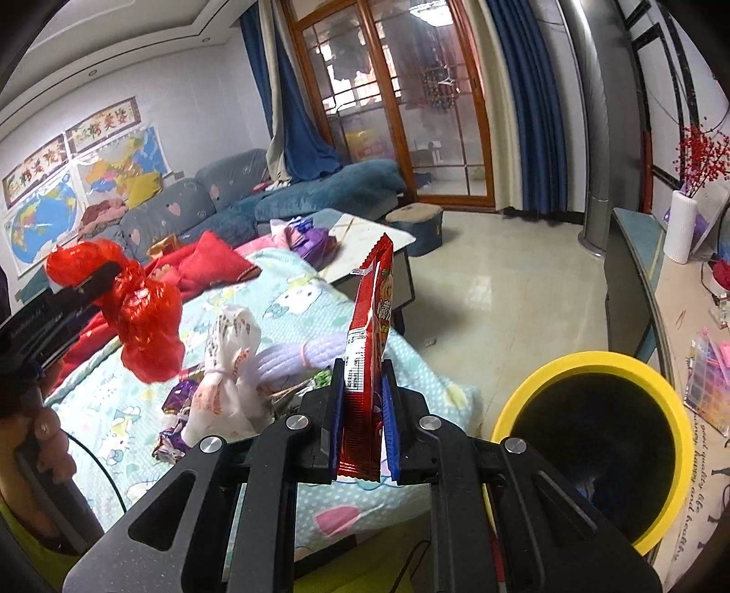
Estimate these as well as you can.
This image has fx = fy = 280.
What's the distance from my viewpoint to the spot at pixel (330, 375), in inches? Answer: 9.5 in.
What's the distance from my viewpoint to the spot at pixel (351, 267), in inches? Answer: 31.3 in.
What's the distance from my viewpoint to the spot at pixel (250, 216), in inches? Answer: 84.1 in.
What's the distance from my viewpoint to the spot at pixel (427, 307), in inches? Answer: 48.4 in.
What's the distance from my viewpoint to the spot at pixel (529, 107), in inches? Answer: 45.6 in.
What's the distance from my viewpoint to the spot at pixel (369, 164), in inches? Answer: 80.2 in.
